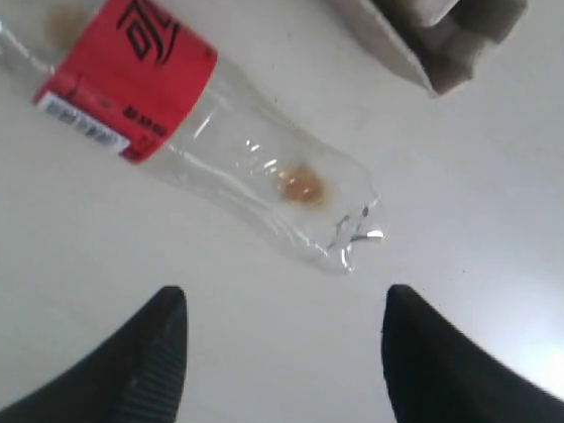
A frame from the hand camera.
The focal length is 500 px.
> Do you think pixel (221, 223) or pixel (268, 385) is closer to the camera?
Pixel (221, 223), I think.
> Looking at this photo, would you say pixel (499, 386) is nearer to the camera than pixel (514, 90)?
yep
> I want the one farther from the camera, pixel (432, 105) or pixel (22, 96).
It's pixel (432, 105).
> Please report the distance between the lens and pixel (220, 275). Roughly is fine.
292 millimeters or so.
> How far are pixel (22, 96) and pixel (268, 385) from each other? Roughly is fine.
227 millimeters
> Could you work out the distance between pixel (432, 105) and pixel (499, 386)? Roughly is fine.
~238 millimeters
